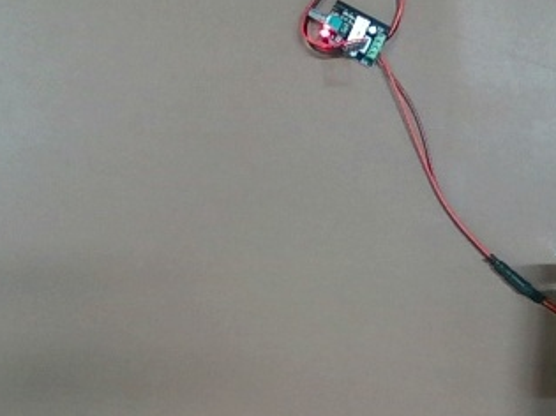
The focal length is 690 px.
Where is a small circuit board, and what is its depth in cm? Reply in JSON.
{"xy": [348, 27], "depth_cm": 54.3}
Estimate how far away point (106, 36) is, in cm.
55.6
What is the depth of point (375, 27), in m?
0.544
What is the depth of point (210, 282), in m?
0.583
